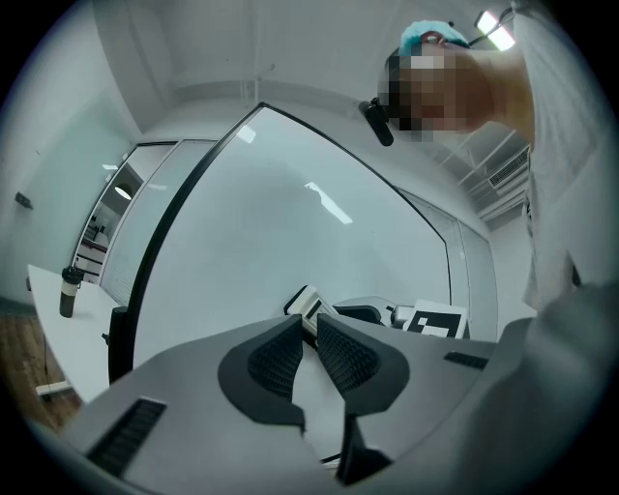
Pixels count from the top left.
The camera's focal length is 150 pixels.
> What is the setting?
A white room with glass partitions
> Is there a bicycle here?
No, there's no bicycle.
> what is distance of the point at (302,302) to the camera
199 mm
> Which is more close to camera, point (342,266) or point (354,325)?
point (354,325)
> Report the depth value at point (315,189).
319 mm
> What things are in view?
A gripper with dark jaws, a large white panel with a black edge, a dark-lidded tumbler on a white table, a black-and-white marker and a person in a blue cap.
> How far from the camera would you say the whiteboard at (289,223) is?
265 mm
